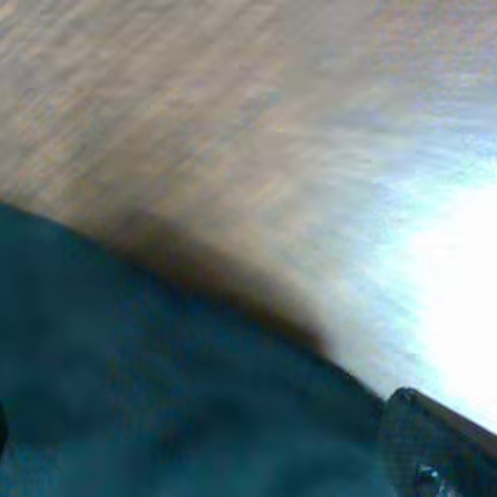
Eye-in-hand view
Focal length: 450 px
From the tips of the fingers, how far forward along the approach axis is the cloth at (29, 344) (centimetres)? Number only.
2.2

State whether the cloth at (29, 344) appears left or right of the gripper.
left

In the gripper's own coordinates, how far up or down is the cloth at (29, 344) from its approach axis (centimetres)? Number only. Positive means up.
+0.1

